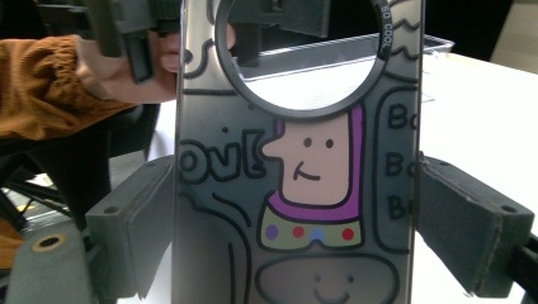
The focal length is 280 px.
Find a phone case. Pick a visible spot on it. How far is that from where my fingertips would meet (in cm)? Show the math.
Where the fingertips would meet: at (290, 167), depth: about 11.2 cm
Phone case: at (297, 151), depth: about 7.4 cm
Forward = object depth - fingertip depth = 7.4 - 11.2 = -3.8 cm
Right of the fingertips: about -0.1 cm
Down from the fingertips: about -0.7 cm
Distance = sqrt(forward^2 + right^2 + down^2) = sqrt((-3.8)^2 + (-0.1)^2 + (-0.7)^2) = 3.9 cm
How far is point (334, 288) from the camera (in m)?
0.075
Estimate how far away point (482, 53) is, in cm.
125.5
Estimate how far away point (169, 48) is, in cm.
17.3
